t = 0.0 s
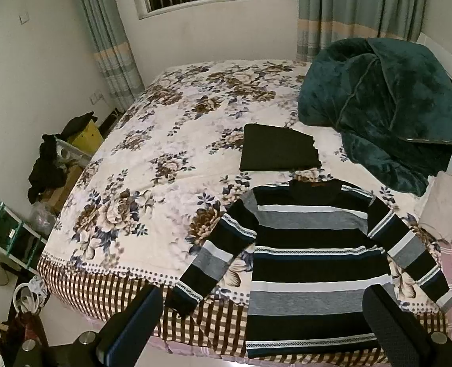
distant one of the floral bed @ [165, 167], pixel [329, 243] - the floral bed @ [165, 167]
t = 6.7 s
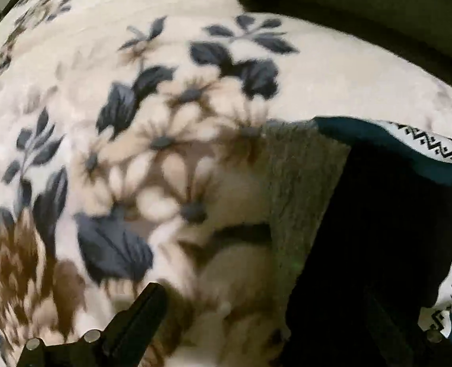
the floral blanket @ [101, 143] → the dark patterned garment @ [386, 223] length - 14.9 cm
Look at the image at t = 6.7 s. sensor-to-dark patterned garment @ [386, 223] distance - 8.9 cm
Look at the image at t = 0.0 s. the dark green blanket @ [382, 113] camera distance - 82.7 cm
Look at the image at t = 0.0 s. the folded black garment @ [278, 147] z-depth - 93.7 cm
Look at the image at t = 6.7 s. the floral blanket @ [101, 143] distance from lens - 12.2 cm
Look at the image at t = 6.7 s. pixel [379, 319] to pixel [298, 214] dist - 5.6 cm
